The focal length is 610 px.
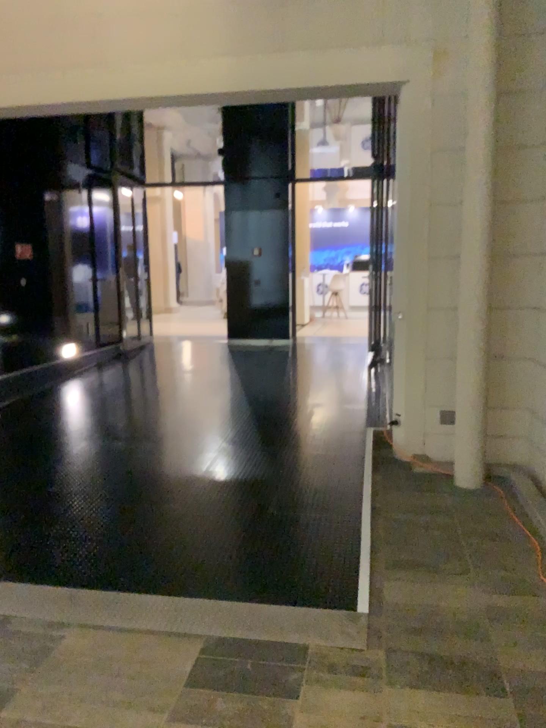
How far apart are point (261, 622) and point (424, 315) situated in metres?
2.87

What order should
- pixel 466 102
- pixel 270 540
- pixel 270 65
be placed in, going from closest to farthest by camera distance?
pixel 270 540 → pixel 466 102 → pixel 270 65

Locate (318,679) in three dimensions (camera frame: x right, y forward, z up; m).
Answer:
(0.18, 2.37, -1.25)

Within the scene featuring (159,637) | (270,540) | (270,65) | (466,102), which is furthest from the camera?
(270,65)

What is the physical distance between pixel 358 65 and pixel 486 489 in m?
3.30

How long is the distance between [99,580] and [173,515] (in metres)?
0.74

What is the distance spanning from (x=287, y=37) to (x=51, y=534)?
401 centimetres

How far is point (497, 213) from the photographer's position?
4707mm

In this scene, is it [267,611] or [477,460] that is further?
[477,460]

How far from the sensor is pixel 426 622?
9.00ft

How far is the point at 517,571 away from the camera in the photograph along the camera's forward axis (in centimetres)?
320

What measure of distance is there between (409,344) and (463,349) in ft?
2.21

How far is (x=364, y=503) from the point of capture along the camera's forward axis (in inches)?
157

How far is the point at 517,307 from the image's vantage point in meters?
4.65

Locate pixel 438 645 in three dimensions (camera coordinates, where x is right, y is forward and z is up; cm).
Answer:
(70, 258, -122)

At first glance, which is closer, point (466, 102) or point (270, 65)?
point (466, 102)

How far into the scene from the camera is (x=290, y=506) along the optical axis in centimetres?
389

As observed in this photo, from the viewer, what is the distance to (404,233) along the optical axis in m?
4.85

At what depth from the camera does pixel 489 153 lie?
4578 millimetres

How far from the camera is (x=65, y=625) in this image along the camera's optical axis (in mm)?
2721

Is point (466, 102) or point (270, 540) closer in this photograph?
point (270, 540)

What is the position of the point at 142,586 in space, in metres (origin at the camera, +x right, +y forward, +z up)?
(-0.65, 3.05, -1.14)

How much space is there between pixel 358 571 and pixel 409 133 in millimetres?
3268
